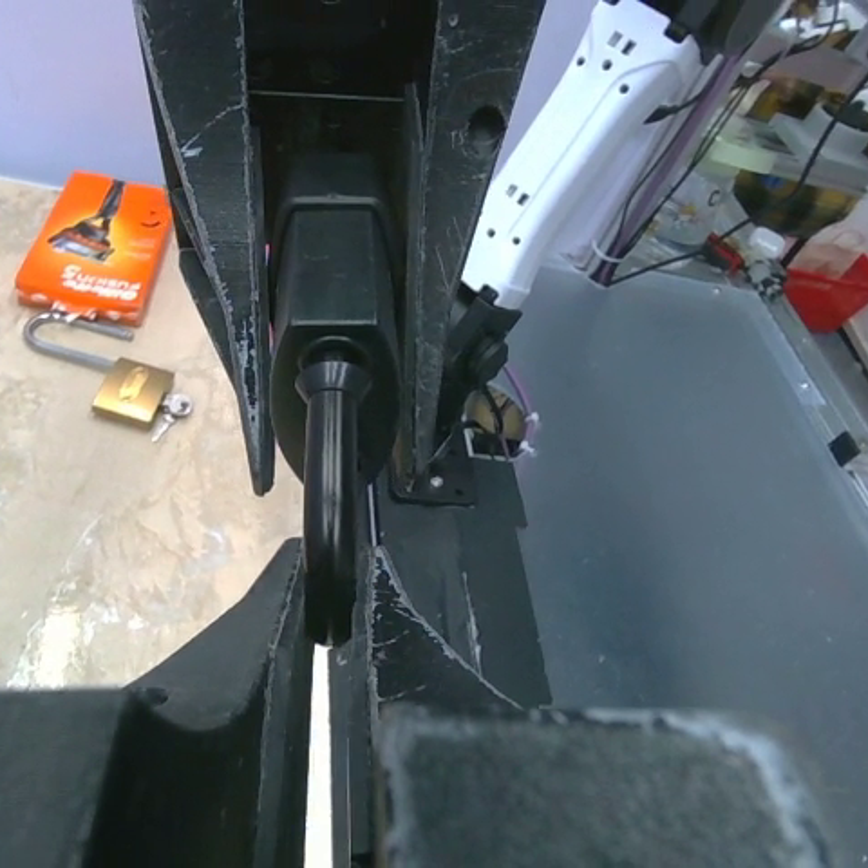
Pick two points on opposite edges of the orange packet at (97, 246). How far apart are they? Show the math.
Actual size ~ 10.3 cm
Edge pixels: (39, 234), (159, 260)
Apparent size = sqrt((159 - 39)**2 + (260 - 234)**2) = 123 px
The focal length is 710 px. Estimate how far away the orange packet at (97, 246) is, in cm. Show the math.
Distance = focal length * actual size / apparent size = 710 * 10.3 / 123 = 59.5 cm
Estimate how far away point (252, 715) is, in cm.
7.9
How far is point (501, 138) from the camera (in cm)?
14.6
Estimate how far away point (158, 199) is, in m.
0.683
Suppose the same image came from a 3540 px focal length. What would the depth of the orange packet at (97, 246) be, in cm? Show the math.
Distance = focal length * actual size / apparent size = 3540 * 10.3 / 123 = 296.4 cm
